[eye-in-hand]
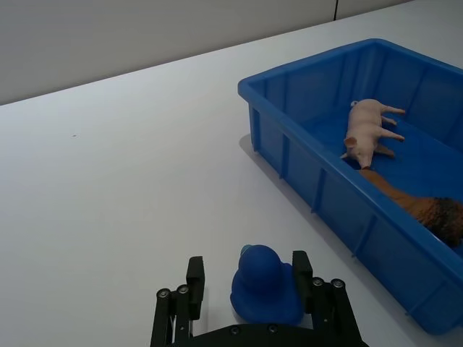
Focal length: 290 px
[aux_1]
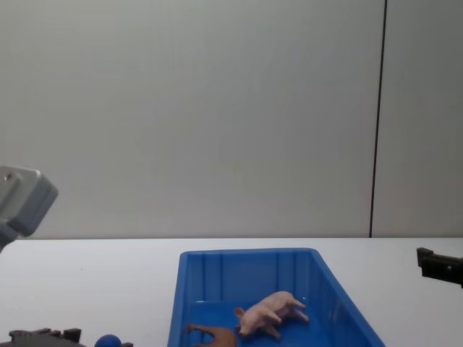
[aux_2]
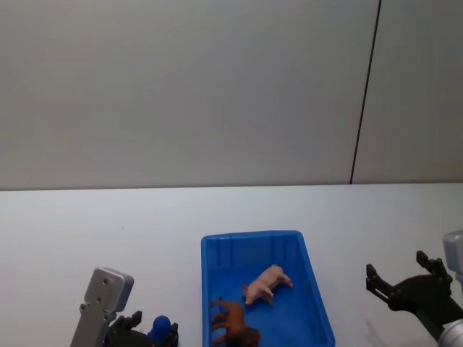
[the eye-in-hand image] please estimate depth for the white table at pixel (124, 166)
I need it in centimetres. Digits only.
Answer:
28.8
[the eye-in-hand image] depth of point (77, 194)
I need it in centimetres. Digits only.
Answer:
26.7
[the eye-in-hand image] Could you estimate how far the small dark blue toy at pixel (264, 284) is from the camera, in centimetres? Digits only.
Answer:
14.9
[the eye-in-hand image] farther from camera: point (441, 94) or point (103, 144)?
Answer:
point (103, 144)
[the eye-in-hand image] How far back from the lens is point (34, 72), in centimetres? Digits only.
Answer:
38.6
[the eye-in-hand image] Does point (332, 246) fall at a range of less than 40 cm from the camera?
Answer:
yep
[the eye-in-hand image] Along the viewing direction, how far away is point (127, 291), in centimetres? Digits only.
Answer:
20.2
